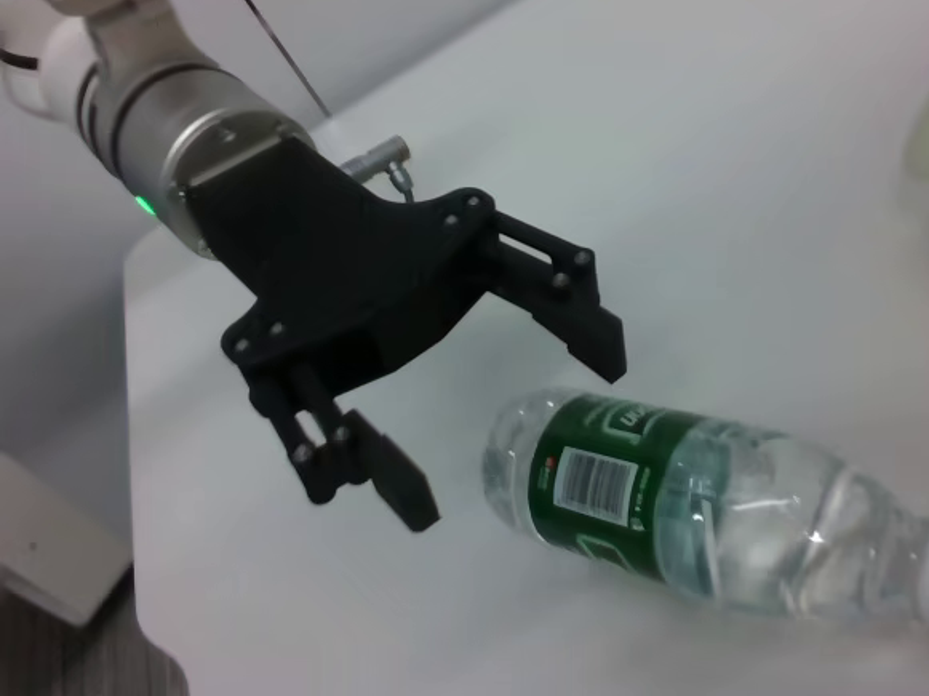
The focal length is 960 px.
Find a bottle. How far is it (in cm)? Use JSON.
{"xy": [747, 519], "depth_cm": 30.2}
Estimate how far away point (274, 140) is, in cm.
32.8
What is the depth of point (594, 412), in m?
0.34
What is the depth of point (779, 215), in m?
0.46
